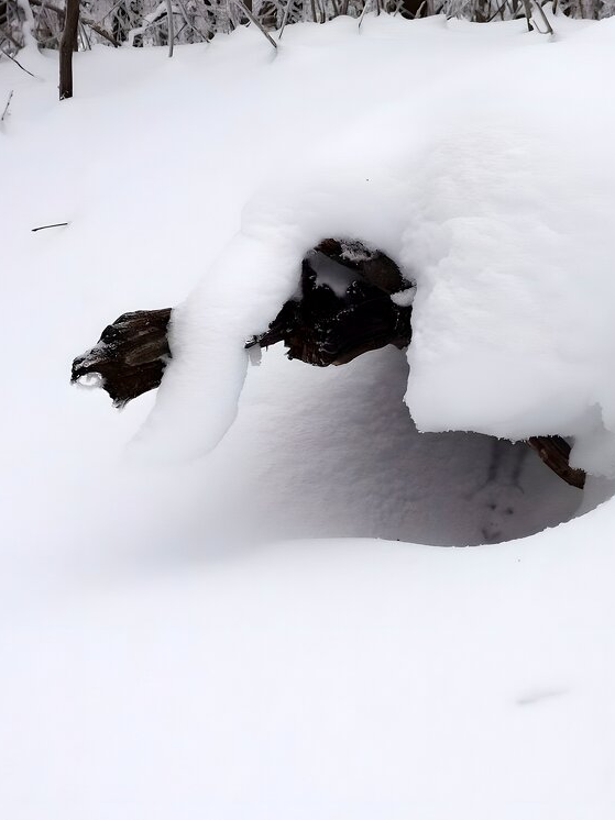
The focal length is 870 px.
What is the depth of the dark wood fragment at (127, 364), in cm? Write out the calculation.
Edges: (171, 308), (95, 386)
Real size ≈ 23.7 cm
Apparent size = sqrt((171 - 95)^2 + (386 - 308)^2) = 109 px
Depth = focal length * real size / apparent size = 870 * 23.7 / 109 = 189.2 cm
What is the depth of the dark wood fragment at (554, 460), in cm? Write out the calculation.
Edges: (536, 436), (584, 488)
Real size ≈ 16.7 cm
Apparent size = sqrt((584 - 536)^2 + (488 - 436)^2) = 71 px
Depth = focal length * real size / apparent size = 870 * 16.7 / 71 = 204.6 cm
